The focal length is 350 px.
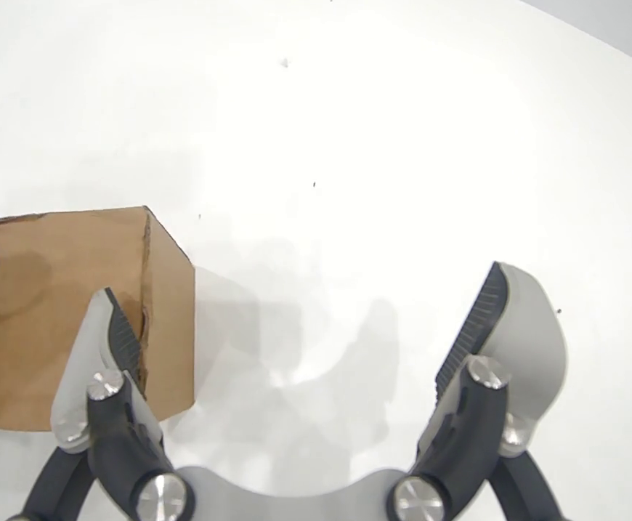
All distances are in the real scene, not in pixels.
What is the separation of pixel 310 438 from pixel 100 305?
0.135 meters

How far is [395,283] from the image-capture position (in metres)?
0.217

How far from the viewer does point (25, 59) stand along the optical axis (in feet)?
0.793

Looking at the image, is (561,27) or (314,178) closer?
(314,178)

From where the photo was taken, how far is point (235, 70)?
25.8 cm

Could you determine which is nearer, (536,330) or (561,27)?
(536,330)

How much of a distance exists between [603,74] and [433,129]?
0.167 metres

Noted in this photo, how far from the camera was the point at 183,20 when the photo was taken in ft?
0.881

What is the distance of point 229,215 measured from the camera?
0.220m

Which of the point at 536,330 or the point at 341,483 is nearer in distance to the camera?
the point at 536,330

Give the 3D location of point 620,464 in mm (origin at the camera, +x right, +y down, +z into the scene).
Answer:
(173, 115, 197)

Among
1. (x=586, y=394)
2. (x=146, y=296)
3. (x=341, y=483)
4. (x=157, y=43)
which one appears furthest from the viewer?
(x=157, y=43)

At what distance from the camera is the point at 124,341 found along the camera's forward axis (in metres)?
0.097

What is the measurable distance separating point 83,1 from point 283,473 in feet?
1.261

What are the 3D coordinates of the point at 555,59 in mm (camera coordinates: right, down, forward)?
(197, -165, 295)

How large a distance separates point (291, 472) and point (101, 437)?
135 mm

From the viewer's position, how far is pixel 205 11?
10.78 inches

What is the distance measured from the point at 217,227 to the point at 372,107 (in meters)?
0.143

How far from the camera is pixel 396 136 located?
9.95 inches

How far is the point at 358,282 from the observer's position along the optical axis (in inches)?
8.47

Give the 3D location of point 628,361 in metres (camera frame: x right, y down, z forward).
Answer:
(0.191, 0.061, 0.218)

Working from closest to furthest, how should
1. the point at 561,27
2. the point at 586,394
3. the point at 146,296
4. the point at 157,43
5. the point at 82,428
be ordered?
1. the point at 82,428
2. the point at 146,296
3. the point at 586,394
4. the point at 157,43
5. the point at 561,27

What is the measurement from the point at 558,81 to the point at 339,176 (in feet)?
0.660
